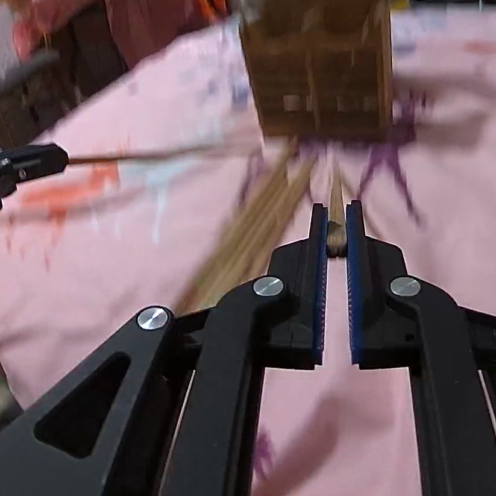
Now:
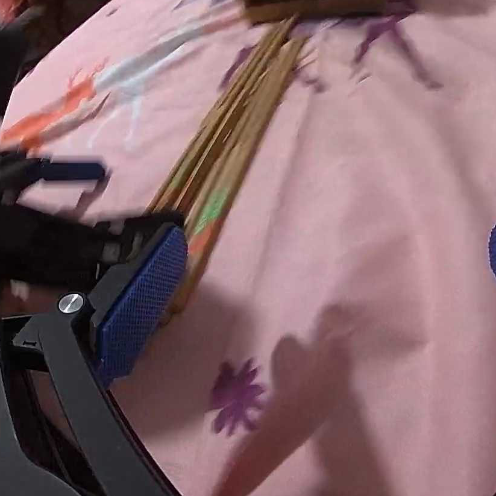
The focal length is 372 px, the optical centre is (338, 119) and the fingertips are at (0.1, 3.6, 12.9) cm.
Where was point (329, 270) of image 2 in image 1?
[325, 368]
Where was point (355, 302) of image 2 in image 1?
[344, 392]
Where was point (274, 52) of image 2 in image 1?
[287, 170]
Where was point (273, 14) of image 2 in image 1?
[286, 130]
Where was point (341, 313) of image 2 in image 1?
[332, 399]
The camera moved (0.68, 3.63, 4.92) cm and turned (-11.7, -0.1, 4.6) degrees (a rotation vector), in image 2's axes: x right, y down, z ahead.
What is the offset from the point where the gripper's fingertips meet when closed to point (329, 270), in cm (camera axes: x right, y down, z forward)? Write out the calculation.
In image 1: (325, 368)
Lens distortion: too large to triangulate
Depth ≈ 15.6 cm
Right of the camera ≈ -0.4 cm
Down from the camera ≈ 6.7 cm
Offset = (right, down, depth) - fingertips = (-0.4, 6.7, 15.6) - (0.1, 3.6, 12.9) = (-0.5, 3.1, 2.7) cm
Is that point where the fingertips would close? no
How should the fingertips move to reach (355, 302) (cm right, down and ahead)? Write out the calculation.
In image 1: (344, 392)
Lens distortion: too large to triangulate
Depth ≈ 14.2 cm
Right of the camera ≈ 0.7 cm
Down from the camera ≈ 7.7 cm
Offset = (right, down, depth) - fingertips = (0.7, 7.7, 14.2) - (0.1, 3.6, 12.9) = (0.6, 4.1, 1.3) cm
Is that point where the fingertips would close? no
